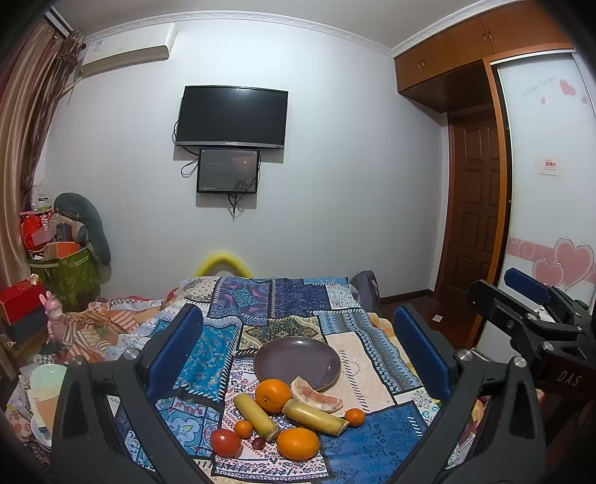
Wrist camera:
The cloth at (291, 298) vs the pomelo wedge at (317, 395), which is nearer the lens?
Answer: Between the cloth at (291, 298) and the pomelo wedge at (317, 395), the lens is nearest to the pomelo wedge.
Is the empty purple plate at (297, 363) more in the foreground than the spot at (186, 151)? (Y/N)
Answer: Y
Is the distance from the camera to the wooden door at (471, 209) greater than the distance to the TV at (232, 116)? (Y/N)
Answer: Y
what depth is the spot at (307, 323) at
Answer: The distance between the lens and the spot at (307, 323) is 67.8 centimeters.
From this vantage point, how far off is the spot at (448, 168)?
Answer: In this image, the depth of the spot at (448, 168) is roughly 193.2 centimeters.
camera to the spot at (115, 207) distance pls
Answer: From the lens, the spot at (115, 207) is about 121.4 centimeters away.
